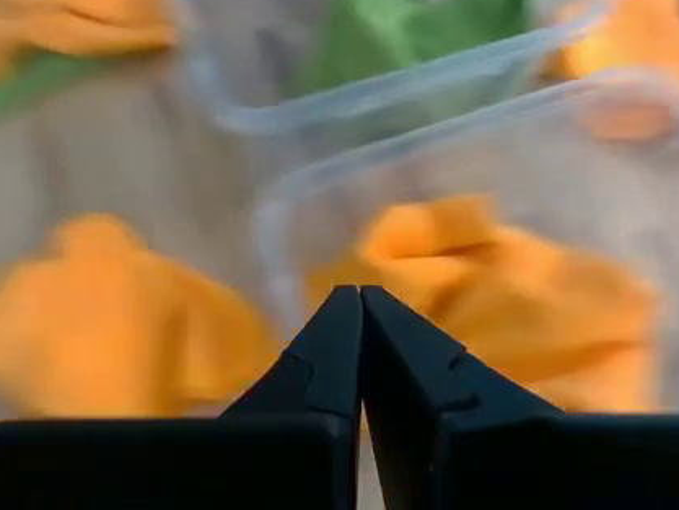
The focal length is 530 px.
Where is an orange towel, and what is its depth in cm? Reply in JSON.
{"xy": [544, 308], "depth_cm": 26.9}
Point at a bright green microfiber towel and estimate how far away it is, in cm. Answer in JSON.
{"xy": [389, 30], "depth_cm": 36.5}
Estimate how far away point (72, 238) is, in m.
0.354
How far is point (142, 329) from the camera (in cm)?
34.7
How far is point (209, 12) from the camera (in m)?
0.491
